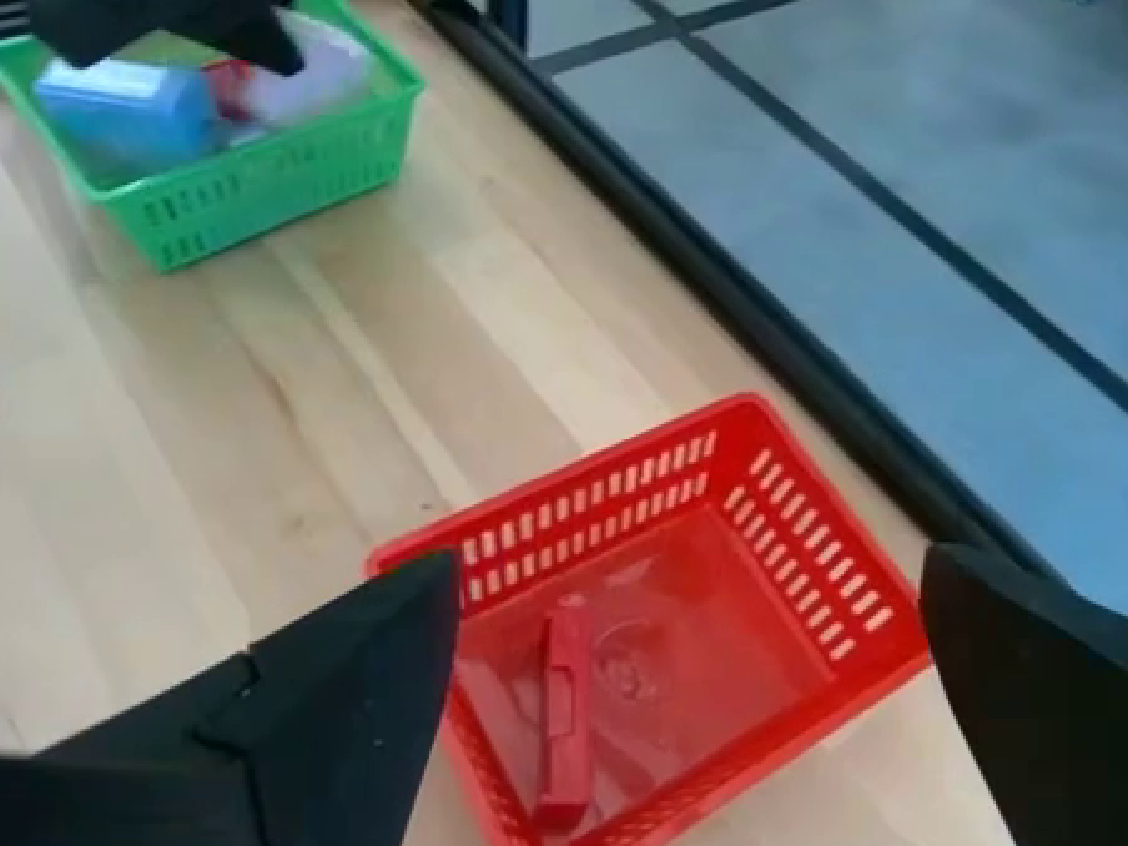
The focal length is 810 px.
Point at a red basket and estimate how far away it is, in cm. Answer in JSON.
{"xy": [687, 532], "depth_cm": 32.5}
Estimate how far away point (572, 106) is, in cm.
43.9
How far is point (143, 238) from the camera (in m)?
0.332
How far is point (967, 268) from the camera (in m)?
1.738
